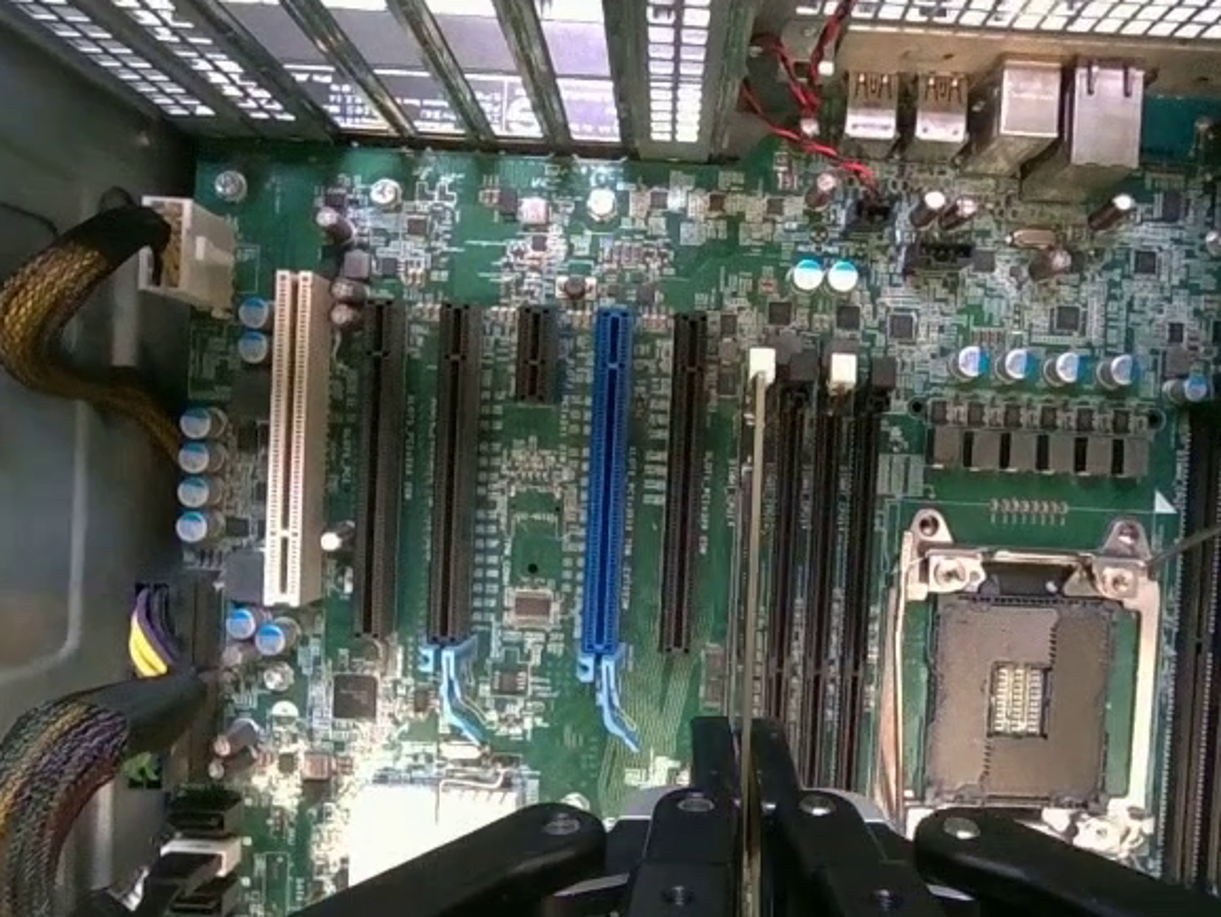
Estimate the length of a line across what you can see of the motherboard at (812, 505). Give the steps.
Physical size ≈ 27.4 cm
Edges: (183, 537), (1193, 486)
Size in pixels = √((1193 - 183)² + (537 - 486)²) = 1011 px
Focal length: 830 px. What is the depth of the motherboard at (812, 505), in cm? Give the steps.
Depth = focal length × physical size / size in pixels = 830 × 27.4 / 1011 = 22.5 cm
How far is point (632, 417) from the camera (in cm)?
22.7
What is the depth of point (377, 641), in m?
0.227
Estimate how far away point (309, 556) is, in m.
0.217
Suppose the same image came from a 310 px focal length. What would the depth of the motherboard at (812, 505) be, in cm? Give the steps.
Depth = focal length × physical size / size in pixels = 310 × 27.4 / 1011 = 8.4 cm
